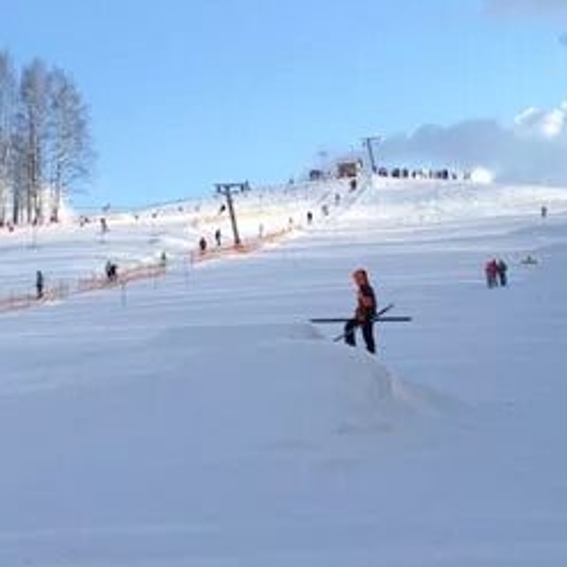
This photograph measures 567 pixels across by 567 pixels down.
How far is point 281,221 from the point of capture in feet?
251

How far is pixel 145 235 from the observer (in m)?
63.8

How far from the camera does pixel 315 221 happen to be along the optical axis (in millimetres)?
74775

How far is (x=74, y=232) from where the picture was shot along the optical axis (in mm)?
66686

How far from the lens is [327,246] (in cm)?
5609

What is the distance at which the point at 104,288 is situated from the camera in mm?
41699

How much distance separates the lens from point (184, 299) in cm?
3550

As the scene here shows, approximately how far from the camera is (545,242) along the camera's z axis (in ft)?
173
